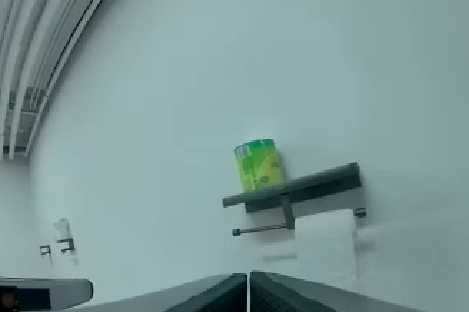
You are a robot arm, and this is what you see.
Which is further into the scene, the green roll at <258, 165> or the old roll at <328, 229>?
the green roll

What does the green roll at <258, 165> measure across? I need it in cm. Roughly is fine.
It's about 9 cm across.

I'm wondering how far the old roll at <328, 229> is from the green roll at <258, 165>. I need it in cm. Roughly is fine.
Around 18 cm.

